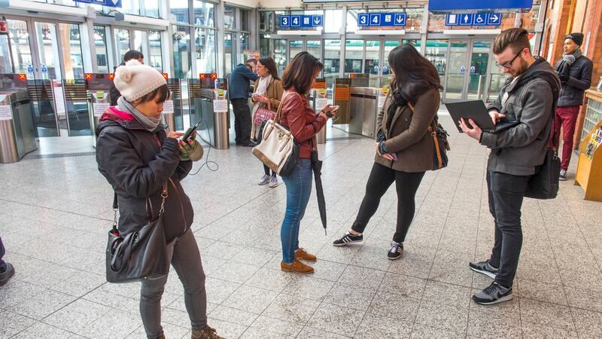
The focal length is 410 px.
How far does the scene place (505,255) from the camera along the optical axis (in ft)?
8.20

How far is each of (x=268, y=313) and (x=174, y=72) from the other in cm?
1252

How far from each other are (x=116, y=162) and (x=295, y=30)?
16396mm

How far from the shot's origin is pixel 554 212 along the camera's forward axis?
414cm

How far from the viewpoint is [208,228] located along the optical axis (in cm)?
365

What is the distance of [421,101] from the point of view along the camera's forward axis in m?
2.68

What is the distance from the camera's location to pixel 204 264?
2.99m

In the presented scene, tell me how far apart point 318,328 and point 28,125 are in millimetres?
6549

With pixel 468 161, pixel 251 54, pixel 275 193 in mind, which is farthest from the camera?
pixel 251 54

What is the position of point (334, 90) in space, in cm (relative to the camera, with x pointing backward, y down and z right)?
(-880, -169, 72)

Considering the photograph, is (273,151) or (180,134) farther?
(273,151)

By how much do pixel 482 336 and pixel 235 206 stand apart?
8.72ft

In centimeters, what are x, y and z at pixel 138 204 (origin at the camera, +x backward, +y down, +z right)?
(-168, 14, -67)

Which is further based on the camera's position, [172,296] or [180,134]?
[172,296]

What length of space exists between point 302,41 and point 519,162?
16.0 meters

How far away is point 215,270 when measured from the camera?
2920 mm

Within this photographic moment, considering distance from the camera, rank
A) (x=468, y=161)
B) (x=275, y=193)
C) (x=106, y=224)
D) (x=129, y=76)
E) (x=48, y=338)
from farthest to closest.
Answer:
(x=468, y=161)
(x=275, y=193)
(x=106, y=224)
(x=48, y=338)
(x=129, y=76)

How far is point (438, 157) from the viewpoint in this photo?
9.55ft

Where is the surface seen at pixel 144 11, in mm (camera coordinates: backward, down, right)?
(-12297, -4734, -4689)

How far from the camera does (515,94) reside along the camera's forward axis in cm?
239

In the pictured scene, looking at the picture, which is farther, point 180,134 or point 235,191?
point 235,191

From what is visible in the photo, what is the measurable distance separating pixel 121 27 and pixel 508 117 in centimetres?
1151

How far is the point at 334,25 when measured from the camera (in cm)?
1659
